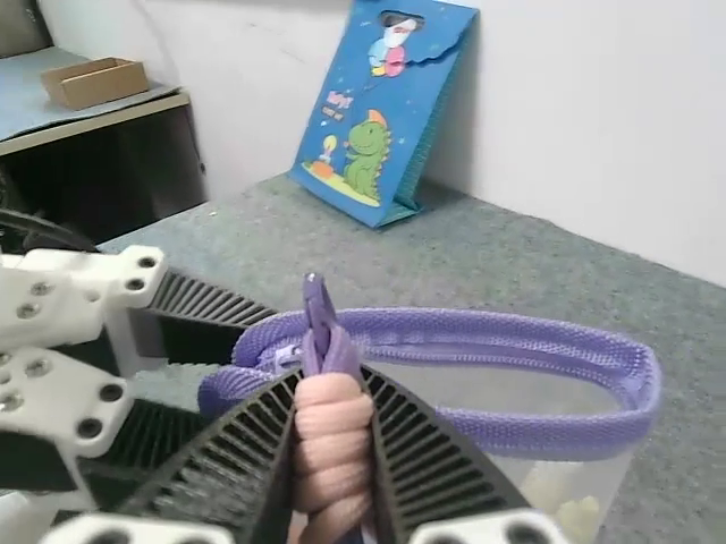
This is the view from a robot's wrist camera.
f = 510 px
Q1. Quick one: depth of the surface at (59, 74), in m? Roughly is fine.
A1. Around 1.15 m

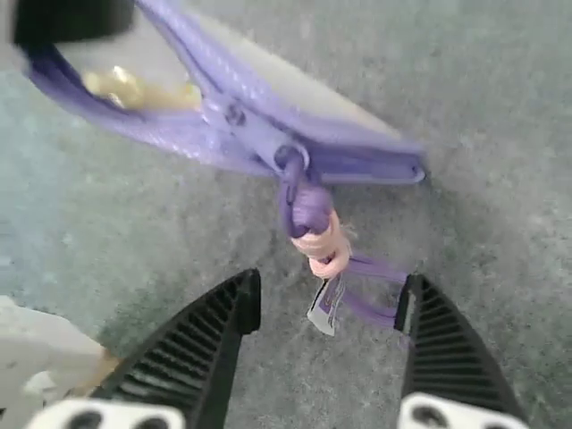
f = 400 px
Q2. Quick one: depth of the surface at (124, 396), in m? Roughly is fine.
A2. Around 0.08 m

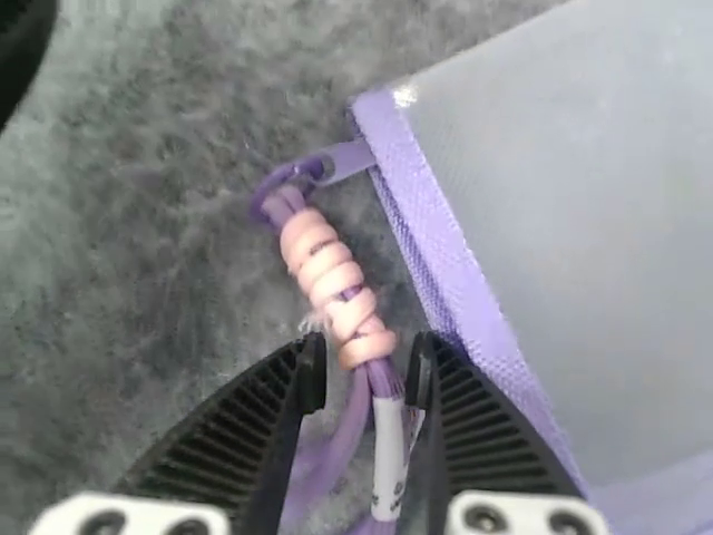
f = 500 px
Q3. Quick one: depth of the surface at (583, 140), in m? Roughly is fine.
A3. Around 0.14 m

